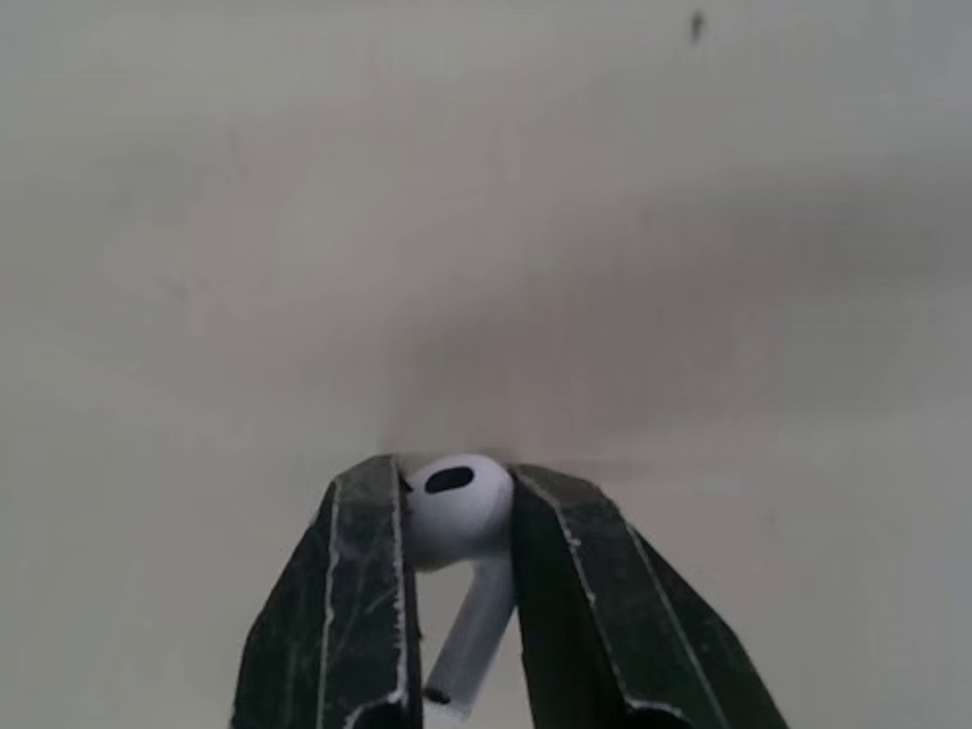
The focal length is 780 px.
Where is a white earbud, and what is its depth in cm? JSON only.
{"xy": [459, 496], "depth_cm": 9.4}
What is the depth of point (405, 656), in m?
0.062
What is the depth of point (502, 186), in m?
0.098
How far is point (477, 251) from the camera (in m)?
0.100
